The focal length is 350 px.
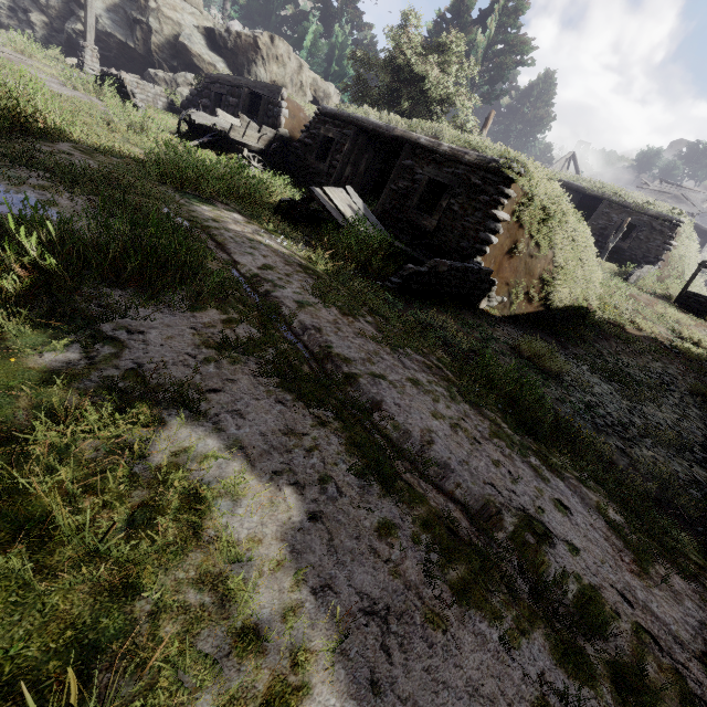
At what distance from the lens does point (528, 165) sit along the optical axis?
27.1 feet

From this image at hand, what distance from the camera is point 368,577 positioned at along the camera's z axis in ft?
5.92

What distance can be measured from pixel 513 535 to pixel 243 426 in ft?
6.69

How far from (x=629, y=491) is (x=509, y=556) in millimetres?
2288

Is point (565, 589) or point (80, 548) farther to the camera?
point (565, 589)

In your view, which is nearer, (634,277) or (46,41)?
(634,277)

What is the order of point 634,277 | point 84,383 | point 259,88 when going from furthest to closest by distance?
point 634,277
point 259,88
point 84,383

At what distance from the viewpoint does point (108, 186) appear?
4.58 m

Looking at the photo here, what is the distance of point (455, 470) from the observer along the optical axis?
9.43 feet

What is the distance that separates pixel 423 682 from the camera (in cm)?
151

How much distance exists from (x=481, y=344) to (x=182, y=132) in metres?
12.5

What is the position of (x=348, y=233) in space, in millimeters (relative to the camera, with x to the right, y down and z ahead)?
(-100, -2418, 7133)

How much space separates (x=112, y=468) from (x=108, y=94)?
45.9 feet

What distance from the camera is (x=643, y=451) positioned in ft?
16.8

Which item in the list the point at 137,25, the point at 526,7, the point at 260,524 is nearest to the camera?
the point at 260,524

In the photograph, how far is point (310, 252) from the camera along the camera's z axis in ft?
19.6

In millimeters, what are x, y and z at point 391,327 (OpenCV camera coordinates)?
(522, -356, 4844)

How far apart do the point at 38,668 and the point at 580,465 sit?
14.2ft

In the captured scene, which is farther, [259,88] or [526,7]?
[526,7]

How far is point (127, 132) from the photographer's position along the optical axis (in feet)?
26.0

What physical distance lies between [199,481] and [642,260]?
2219 centimetres

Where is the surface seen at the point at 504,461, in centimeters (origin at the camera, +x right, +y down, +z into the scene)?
(136, 97, 320)

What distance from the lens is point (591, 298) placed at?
38.2ft
